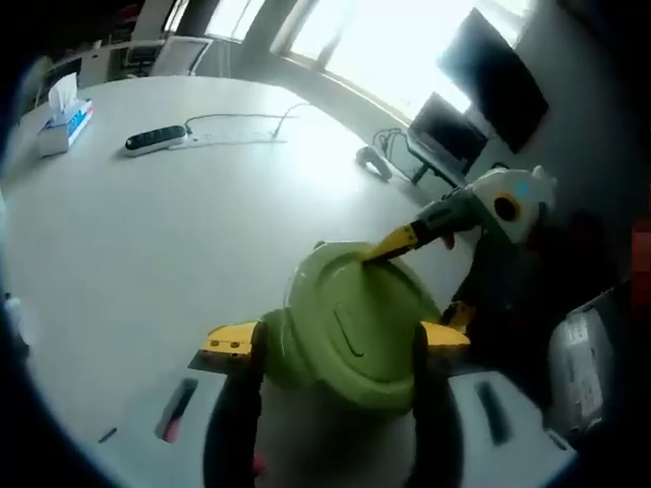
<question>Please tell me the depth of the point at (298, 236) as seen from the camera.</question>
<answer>About 29.2 centimeters</answer>
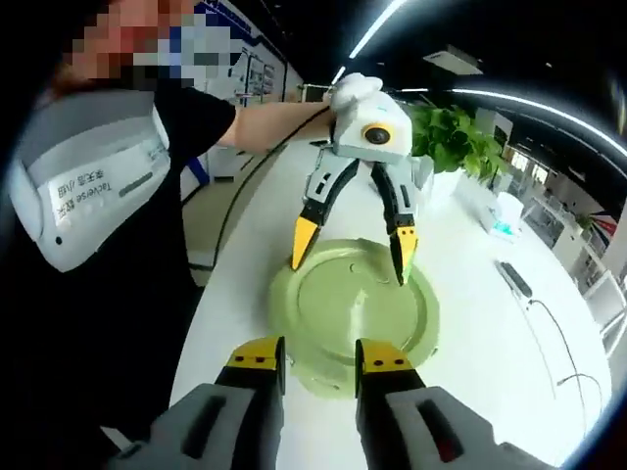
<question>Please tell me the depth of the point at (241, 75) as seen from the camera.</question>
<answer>About 213.2 centimeters</answer>
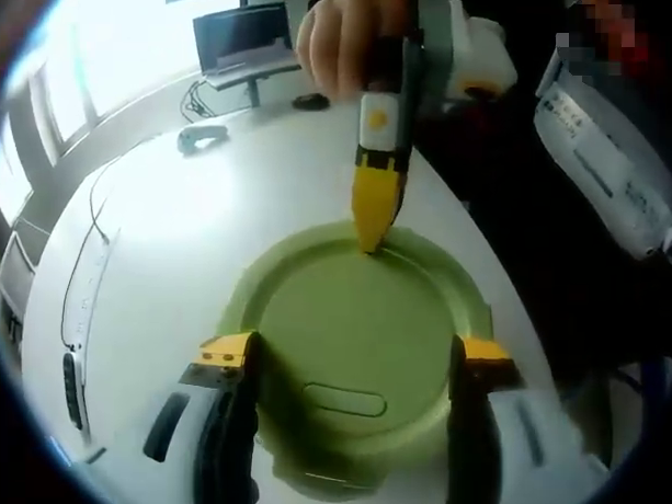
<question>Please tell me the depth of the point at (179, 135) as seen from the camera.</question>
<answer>About 39.8 centimeters</answer>
